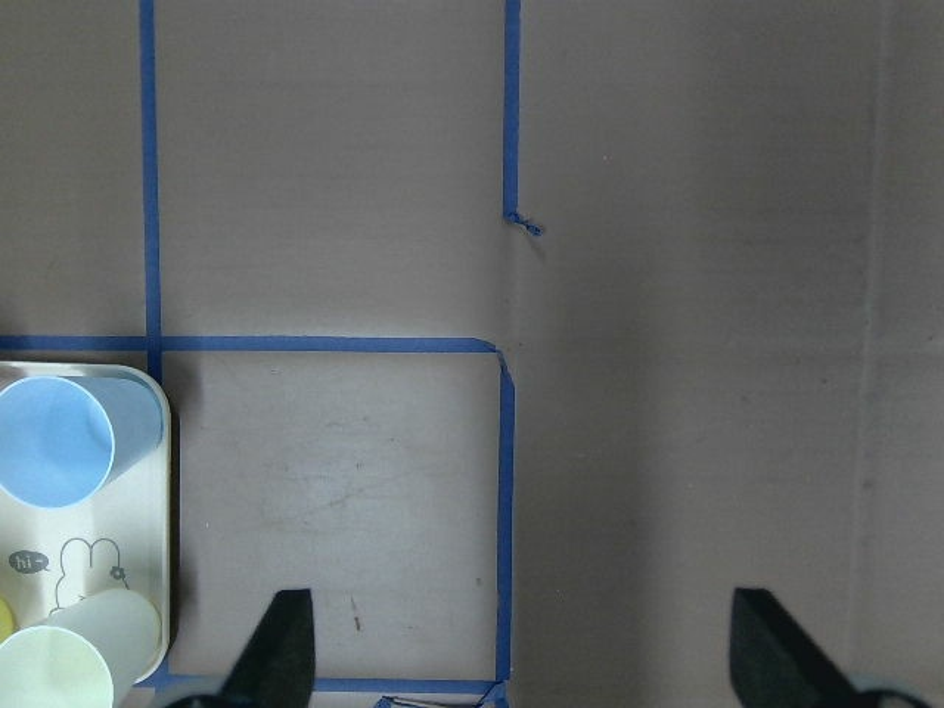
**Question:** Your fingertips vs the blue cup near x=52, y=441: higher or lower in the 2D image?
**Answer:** lower

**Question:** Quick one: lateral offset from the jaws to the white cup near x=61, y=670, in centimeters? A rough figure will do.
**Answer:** left by 28 cm

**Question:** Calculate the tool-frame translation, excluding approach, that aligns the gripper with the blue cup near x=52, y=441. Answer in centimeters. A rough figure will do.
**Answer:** left by 28 cm, then down by 3 cm

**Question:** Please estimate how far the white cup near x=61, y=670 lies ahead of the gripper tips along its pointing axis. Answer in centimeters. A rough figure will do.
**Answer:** about 26 cm

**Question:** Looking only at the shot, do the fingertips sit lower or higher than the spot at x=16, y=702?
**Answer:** higher

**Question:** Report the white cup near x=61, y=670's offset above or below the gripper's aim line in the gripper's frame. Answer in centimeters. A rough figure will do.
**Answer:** down by 18 cm

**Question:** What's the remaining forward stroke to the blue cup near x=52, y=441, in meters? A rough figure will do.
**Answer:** about 0.27 m

